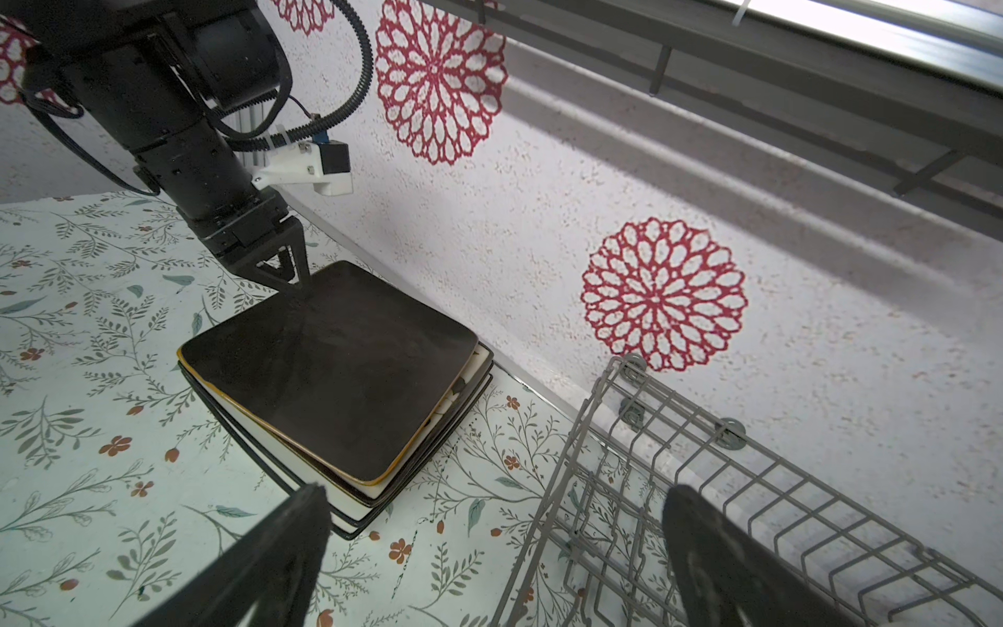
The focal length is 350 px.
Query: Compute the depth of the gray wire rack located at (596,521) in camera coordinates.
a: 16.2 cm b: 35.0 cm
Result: b
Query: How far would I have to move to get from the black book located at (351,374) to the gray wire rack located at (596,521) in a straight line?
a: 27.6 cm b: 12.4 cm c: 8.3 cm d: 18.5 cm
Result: a
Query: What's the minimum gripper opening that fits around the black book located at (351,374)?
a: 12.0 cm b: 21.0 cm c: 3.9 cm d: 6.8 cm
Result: b
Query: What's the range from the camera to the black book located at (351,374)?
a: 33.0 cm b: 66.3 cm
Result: a
